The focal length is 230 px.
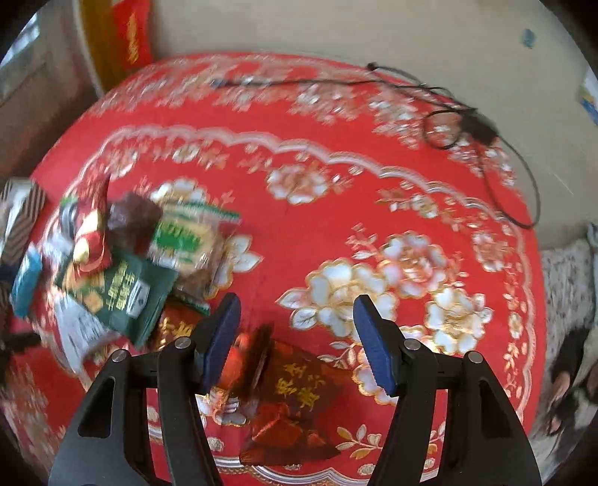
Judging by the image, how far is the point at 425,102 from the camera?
29.2 centimetres

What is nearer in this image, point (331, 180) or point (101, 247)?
point (101, 247)

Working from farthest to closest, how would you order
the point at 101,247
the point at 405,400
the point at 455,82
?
the point at 455,82 → the point at 101,247 → the point at 405,400

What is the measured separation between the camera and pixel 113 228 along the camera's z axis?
0.110 meters

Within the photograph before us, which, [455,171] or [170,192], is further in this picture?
[455,171]

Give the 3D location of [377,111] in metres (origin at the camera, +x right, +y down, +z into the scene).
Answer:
(0.106, -0.174, 0.253)

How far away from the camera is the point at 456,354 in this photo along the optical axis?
127 mm

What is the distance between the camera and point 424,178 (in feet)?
0.659

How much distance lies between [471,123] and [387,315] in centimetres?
34.1

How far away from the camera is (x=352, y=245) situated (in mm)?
162

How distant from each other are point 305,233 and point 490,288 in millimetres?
177

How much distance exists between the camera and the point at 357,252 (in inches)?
6.30

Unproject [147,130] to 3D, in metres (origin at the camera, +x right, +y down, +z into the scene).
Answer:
(-0.185, -0.142, 0.216)

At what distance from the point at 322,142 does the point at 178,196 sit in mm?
144

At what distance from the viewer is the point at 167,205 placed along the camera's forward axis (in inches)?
5.64

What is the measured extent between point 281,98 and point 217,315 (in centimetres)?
26.6

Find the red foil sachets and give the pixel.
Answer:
(295, 388)

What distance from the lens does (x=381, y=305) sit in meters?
0.143
